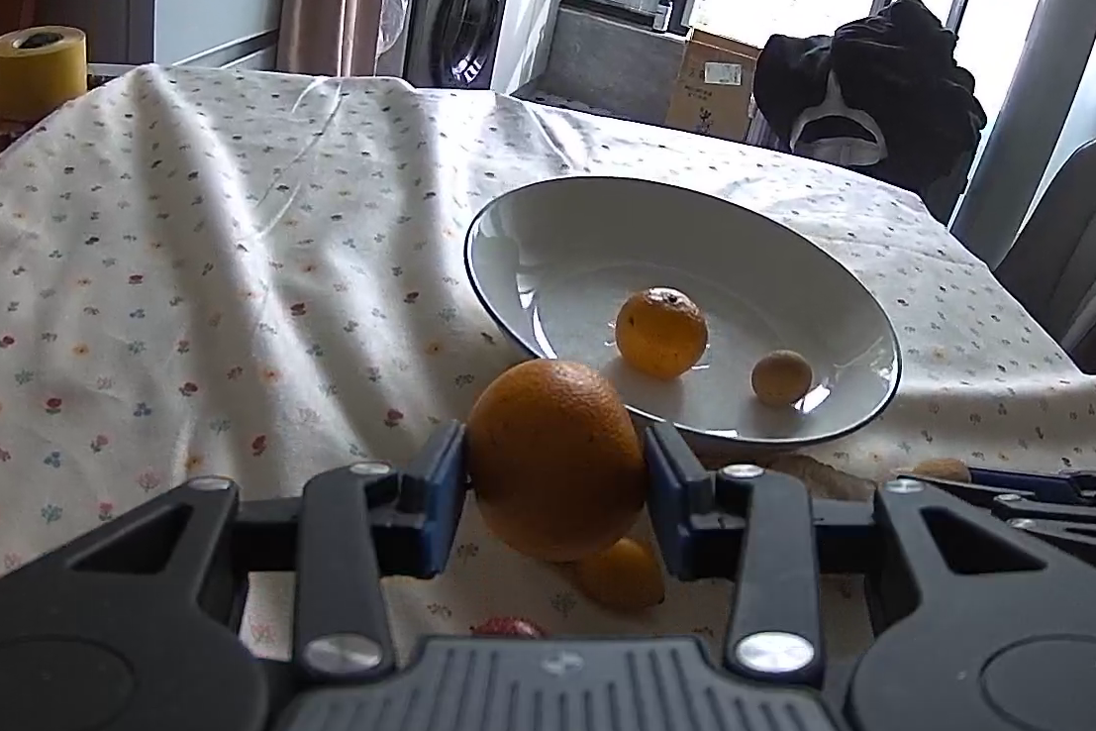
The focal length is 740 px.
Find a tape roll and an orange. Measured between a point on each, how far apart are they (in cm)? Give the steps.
Tape roll: at (42, 64), depth ≈ 40.2 cm
Orange: at (553, 444), depth ≈ 12.7 cm
Gap in the image plane ≈ 39.1 cm
Depth gap = 40.2 - 12.7 = 27.5 cm
Straight-line distance = sqrt(gap in the image plane^2 + depth gap^2) = sqrt(39.1^2 + 27.5^2) = 47.8 cm
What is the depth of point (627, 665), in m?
0.06
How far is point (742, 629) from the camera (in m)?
0.06
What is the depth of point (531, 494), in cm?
12.6
